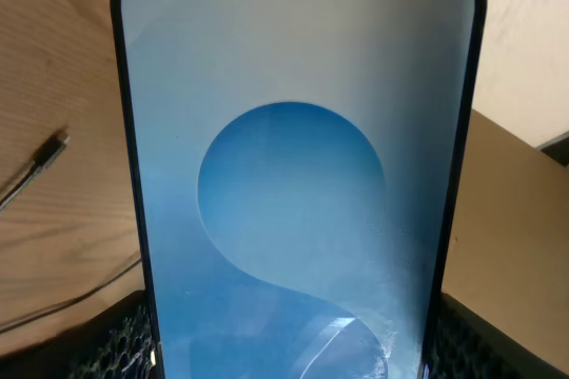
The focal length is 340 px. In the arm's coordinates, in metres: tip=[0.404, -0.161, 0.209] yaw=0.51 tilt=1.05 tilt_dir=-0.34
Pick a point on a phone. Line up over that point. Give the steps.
Phone: at (297, 98)
Where the gripper would land: (290, 310)
Offset right in the image ≈ 0.031 m
Offset up in the image ≈ 0.040 m
Image right, in the arm's axes = (cos(yaw), sin(yaw)) = (cos(0.51), sin(0.51)) = (0.873, 0.488)
Image up, in the arm's axes = (-sin(yaw), cos(yaw)) = (-0.488, 0.873)
Move = offset right * image right + offset up * image up = 0.031 * (0.873, 0.488) + 0.040 * (-0.488, 0.873) = (0.008, 0.050) m
New position = tip + move = (0.404, -0.161) + (0.008, 0.050) = (0.412, -0.111) m
Distance to move = sqrt(0.008^2 + 0.050^2) = 0.051 m
Lined up before moving (within 0.02 m)? 0.051 >= 0.02, so no
